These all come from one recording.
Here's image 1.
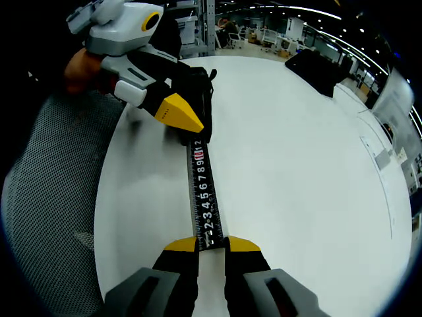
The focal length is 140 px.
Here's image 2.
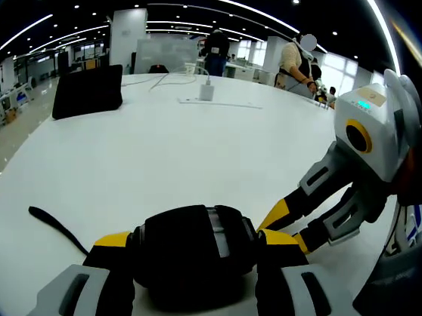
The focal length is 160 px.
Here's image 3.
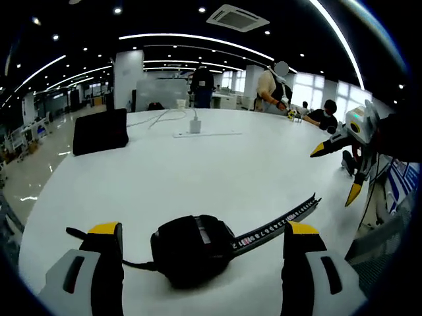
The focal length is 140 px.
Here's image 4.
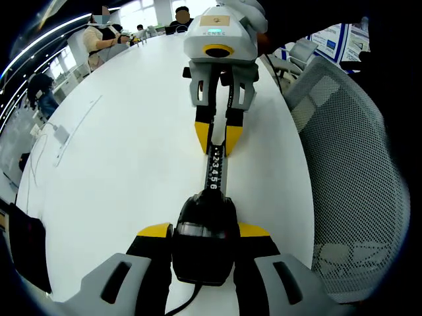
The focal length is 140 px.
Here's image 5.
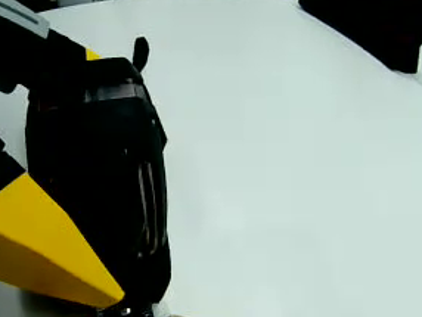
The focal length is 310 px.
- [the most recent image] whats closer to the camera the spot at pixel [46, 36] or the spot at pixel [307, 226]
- That's the spot at pixel [46, 36].
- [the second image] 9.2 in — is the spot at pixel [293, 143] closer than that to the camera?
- No
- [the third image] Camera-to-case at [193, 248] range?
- The case at [193, 248] sits about 3.6 in away.
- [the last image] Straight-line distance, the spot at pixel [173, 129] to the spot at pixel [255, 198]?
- That's roughly 3.1 in.
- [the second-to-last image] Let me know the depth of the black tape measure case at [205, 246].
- It's about 3.0 in away.
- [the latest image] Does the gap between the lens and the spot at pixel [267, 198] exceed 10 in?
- No
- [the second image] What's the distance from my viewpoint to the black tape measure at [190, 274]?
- 2.6 in from the camera.
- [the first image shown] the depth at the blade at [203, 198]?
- It's about 5.2 in away.
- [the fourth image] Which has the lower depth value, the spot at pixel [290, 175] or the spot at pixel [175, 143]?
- The spot at pixel [290, 175] is nearer.
